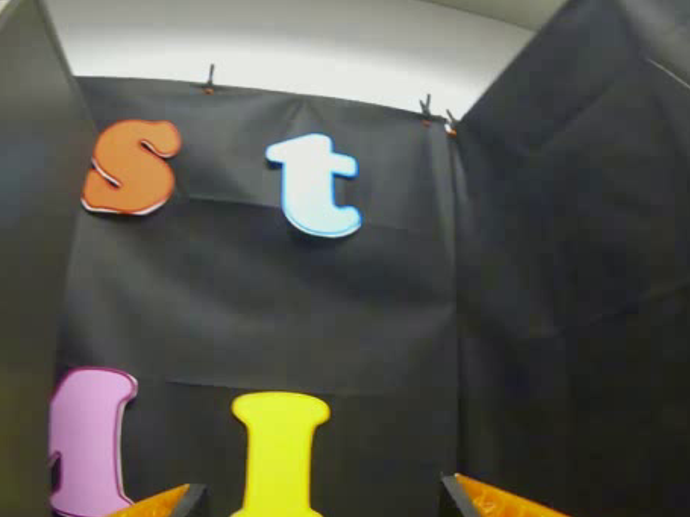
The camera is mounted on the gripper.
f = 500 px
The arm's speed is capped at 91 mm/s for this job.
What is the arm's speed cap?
91 mm/s
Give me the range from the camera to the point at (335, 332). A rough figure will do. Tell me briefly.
About 82 centimeters.
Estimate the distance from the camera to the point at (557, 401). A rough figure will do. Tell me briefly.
61 centimeters from the camera.
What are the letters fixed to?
They are on a dark sheet of fabric-like material hung up like a backdrop.
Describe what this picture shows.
Colourful letter shapes, including an s and a t, are mounted on dark fabric, with the orange tips of a gripper at the bottom edge.
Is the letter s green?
No, it's orange.
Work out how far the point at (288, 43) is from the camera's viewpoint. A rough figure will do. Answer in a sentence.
The camera is 120 centimeters from the point at (288, 43).
